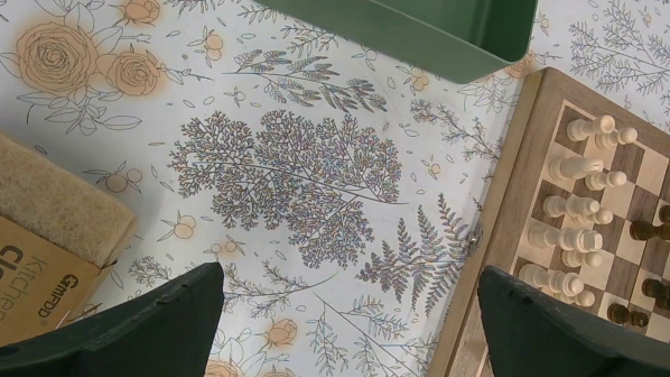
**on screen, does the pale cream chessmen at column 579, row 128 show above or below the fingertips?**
above

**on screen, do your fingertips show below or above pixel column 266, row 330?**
above

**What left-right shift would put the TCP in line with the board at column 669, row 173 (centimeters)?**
27.0 to the right

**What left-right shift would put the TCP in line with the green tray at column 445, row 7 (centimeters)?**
6.9 to the right

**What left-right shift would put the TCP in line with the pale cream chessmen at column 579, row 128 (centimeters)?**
17.2 to the right

